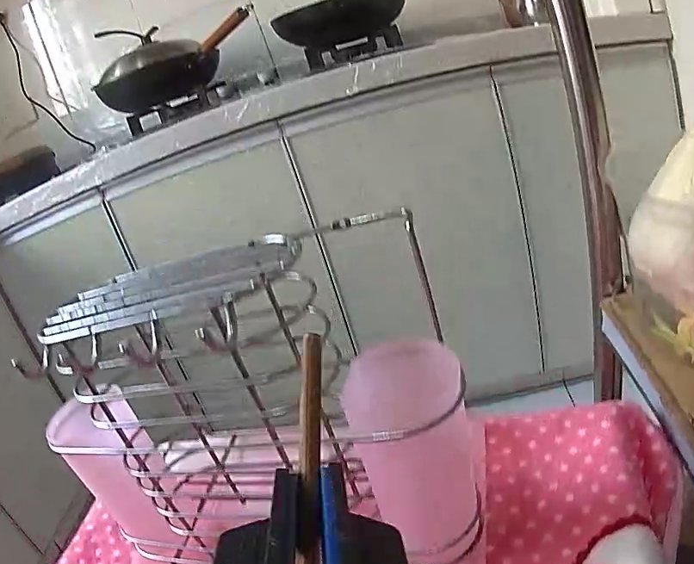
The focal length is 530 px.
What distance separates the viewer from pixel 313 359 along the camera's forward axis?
0.134 m

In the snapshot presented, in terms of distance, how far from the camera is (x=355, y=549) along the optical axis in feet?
0.280

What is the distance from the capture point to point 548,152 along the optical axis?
926 mm

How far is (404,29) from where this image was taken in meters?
1.354

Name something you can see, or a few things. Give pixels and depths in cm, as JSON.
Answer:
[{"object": "metal shelf post", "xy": [584, 122], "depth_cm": 46.4}, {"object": "pink dotted cloth", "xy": [562, 492], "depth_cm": 34.0}]

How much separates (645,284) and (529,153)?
22.48 inches

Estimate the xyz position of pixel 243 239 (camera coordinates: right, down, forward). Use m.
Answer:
(-0.203, -0.085, 1.032)

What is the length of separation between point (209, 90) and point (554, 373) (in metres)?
1.055

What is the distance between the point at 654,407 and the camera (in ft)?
1.311

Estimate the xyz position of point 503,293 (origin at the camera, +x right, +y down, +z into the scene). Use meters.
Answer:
(0.319, 0.018, 1.054)

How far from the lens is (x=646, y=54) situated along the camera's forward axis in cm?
83.0

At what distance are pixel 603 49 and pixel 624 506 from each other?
0.843 meters

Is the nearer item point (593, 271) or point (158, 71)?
point (593, 271)

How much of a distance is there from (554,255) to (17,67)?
5.448ft

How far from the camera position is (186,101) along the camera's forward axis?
122.0 centimetres

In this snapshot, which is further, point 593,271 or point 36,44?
point 36,44

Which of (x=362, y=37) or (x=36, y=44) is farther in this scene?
(x=36, y=44)

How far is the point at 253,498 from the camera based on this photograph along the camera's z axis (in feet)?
1.235
